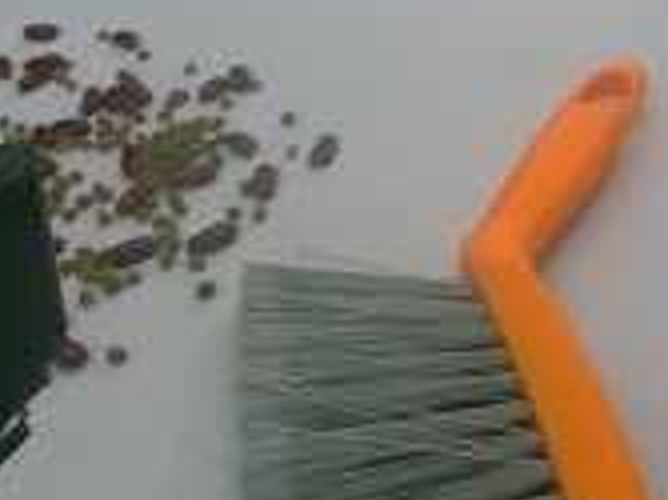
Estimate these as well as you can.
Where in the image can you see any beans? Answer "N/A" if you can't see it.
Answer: <130, 162>
